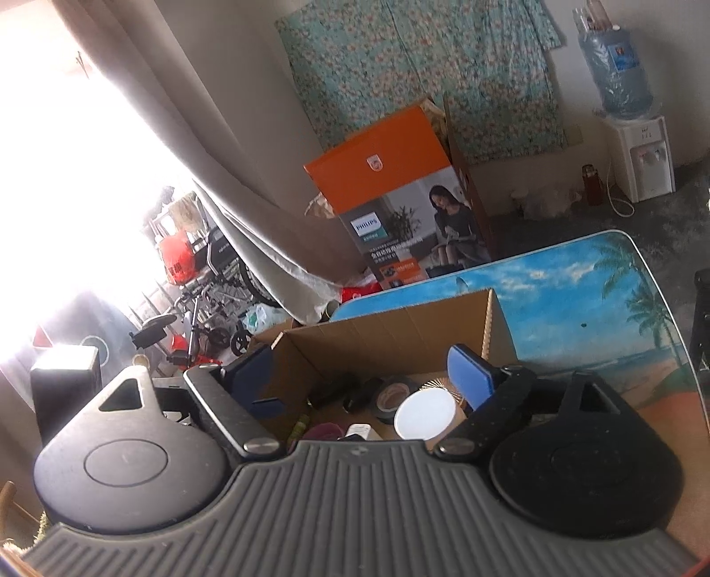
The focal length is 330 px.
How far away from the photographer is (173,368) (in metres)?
2.158

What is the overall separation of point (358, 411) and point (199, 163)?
1.277 meters

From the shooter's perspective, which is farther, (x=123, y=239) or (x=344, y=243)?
(x=123, y=239)

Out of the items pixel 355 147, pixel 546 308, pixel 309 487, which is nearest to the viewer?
pixel 309 487

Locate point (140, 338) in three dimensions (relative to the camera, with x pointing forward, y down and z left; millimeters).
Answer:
(1637, 403, 1299)

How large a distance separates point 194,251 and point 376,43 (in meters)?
1.693

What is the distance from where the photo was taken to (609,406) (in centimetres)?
6.3

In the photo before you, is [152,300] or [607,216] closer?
[607,216]

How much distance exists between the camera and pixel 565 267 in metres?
0.451

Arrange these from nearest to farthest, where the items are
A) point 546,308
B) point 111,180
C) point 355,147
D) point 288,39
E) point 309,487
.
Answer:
1. point 309,487
2. point 546,308
3. point 355,147
4. point 288,39
5. point 111,180

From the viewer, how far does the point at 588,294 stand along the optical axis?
0.382 meters

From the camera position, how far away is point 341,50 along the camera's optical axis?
1.470 m

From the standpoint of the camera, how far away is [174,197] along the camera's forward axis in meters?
2.306

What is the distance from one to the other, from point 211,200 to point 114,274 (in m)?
1.228

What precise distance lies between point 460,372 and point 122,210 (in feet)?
8.743

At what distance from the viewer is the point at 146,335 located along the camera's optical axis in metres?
1.670

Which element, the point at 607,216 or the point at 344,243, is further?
the point at 344,243

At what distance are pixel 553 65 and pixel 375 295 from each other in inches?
54.02

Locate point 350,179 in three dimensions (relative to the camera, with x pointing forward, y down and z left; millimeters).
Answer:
(1106, -311, 31)

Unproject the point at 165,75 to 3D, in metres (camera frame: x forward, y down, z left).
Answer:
(1.200, -0.942, 0.935)

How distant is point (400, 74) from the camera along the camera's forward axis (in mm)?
1451

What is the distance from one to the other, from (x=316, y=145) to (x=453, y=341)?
5.471ft

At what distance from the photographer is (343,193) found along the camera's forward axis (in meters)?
1.145
